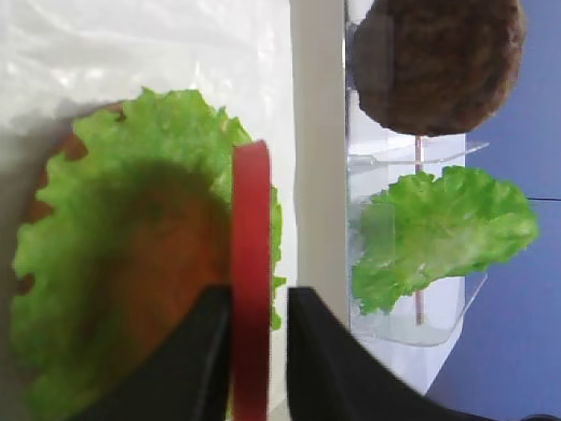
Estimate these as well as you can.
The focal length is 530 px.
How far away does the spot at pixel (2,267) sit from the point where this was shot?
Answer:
approximately 13.1 cm
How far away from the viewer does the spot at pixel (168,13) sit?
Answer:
approximately 17.7 cm
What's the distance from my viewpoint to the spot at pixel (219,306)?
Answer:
approximately 10.5 cm
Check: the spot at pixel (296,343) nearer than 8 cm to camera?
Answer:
no
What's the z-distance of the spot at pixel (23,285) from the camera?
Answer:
approximately 11.5 cm
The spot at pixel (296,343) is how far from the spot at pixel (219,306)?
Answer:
approximately 1.7 cm
